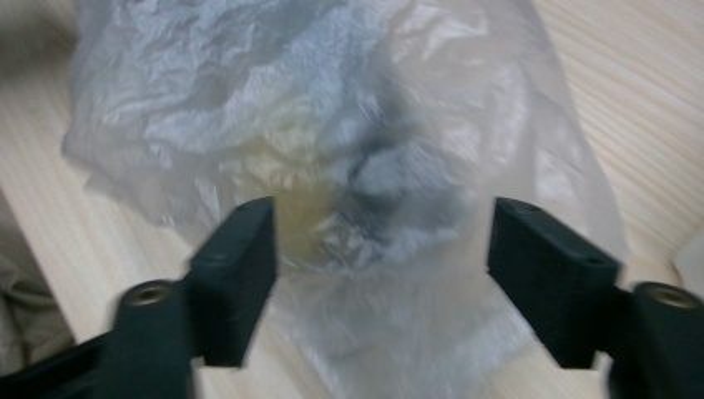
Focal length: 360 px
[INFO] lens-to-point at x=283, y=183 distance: 20.8 cm.
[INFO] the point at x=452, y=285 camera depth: 19.0 cm.
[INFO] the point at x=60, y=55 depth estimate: 25.7 cm.
